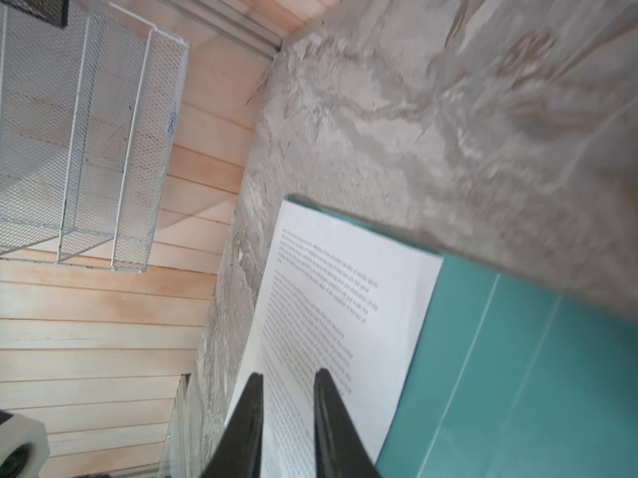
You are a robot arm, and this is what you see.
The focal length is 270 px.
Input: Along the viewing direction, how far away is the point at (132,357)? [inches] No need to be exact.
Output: Around 22 inches.
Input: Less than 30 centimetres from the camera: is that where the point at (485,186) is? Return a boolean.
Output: True
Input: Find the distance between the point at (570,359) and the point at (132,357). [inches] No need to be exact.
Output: I'd say 28 inches.
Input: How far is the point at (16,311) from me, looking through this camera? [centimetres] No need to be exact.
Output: Approximately 43 centimetres.
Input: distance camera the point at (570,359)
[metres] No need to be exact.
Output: Somewhere near 0.11 metres.
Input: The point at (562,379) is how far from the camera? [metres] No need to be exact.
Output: It's about 0.11 metres away.
